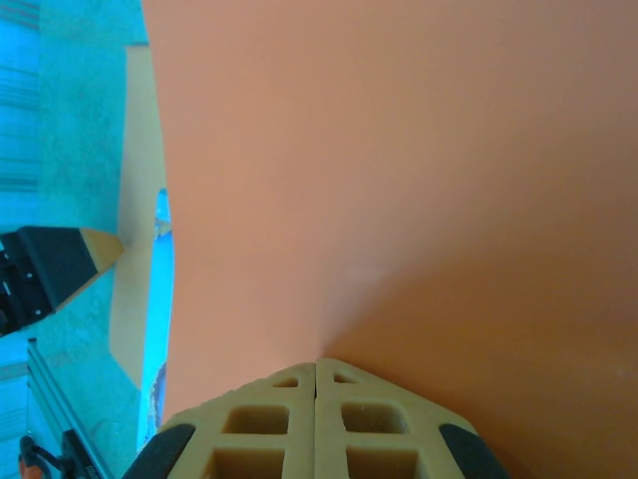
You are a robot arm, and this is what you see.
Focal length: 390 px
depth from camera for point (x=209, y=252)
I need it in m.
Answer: From the lens, point (x=209, y=252) is about 0.124 m away.
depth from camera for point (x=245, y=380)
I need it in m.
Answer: From the lens, point (x=245, y=380) is about 0.115 m away.
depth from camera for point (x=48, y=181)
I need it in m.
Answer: From the lens, point (x=48, y=181) is about 0.501 m away.
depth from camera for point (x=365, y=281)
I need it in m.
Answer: From the lens, point (x=365, y=281) is about 0.086 m away.
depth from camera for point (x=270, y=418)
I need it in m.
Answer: From the lens, point (x=270, y=418) is about 0.073 m away.
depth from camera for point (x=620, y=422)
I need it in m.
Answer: From the lens, point (x=620, y=422) is about 0.059 m away.
